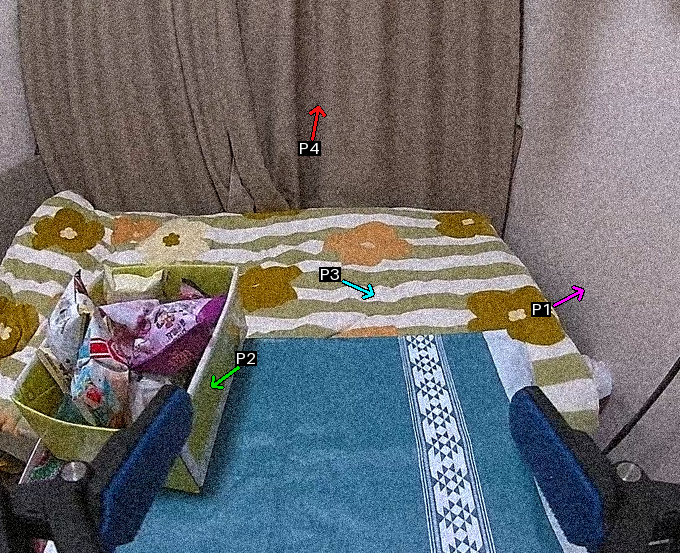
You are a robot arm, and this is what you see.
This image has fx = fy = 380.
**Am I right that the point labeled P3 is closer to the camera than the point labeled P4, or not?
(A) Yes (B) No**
(A) Yes

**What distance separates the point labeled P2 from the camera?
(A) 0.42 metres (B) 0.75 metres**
(A) 0.42 metres

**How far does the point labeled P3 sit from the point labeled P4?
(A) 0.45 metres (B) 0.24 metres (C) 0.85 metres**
(C) 0.85 metres

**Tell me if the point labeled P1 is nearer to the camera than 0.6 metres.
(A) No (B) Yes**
(A) No

